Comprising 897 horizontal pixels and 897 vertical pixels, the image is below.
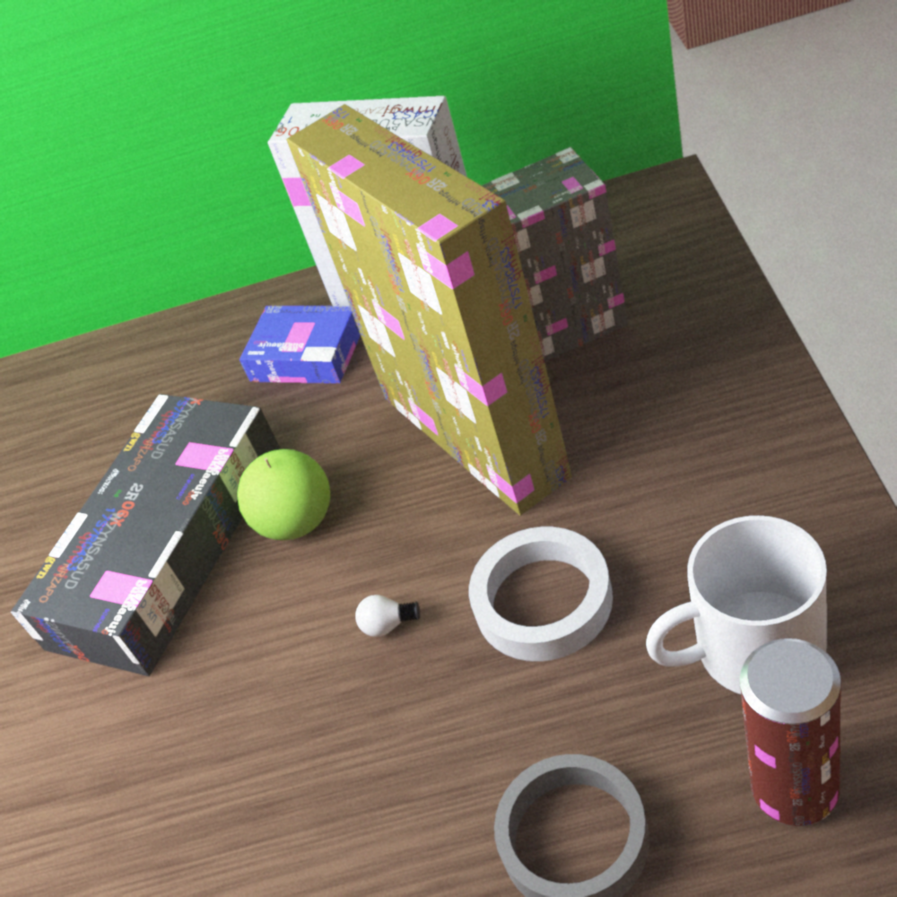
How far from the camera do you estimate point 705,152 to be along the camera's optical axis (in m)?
2.58

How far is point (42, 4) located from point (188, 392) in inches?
14.81

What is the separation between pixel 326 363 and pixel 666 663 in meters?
0.44

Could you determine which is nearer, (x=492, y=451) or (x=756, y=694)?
(x=756, y=694)

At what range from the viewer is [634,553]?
0.90 metres

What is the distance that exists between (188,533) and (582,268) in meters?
0.39

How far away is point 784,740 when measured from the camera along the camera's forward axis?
65.9cm

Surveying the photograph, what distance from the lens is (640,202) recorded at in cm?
118.0

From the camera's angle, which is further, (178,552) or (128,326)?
(128,326)

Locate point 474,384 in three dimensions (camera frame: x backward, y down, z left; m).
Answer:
(-0.855, -0.045, -0.019)

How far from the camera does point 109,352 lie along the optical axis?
1.22 meters

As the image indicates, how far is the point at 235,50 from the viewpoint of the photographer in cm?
116.4

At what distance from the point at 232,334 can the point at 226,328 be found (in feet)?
0.04

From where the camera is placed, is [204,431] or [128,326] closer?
[204,431]

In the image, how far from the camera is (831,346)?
2122 mm

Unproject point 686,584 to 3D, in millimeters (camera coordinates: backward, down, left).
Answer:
(-873, 98, -172)

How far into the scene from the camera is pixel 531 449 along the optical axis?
91.5 cm
